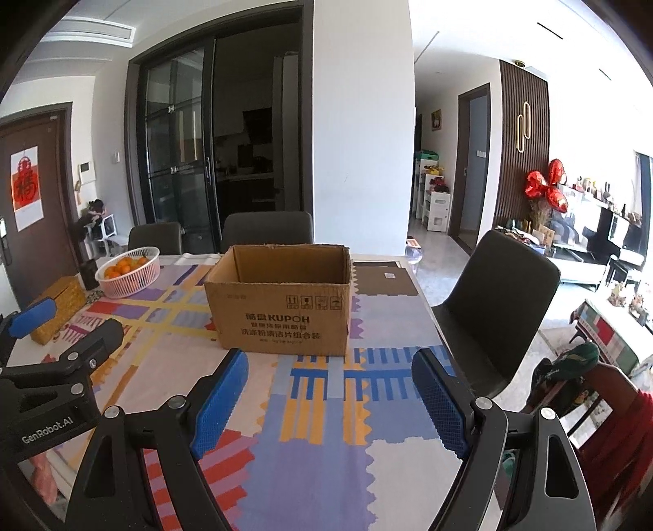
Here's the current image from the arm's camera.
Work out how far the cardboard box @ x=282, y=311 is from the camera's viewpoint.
About 37.6 centimetres.

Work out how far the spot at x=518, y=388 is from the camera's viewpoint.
About 108.0 centimetres.

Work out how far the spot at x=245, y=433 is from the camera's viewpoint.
About 28.8 centimetres.

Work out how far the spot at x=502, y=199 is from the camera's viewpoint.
About 200.4 centimetres.

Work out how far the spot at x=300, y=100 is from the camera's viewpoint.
About 121.9 centimetres.

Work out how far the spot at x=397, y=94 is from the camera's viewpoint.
About 112.8 centimetres.

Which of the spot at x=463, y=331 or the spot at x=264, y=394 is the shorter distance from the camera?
The spot at x=264, y=394.

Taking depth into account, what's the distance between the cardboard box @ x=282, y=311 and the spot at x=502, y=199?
About 257.7 centimetres.

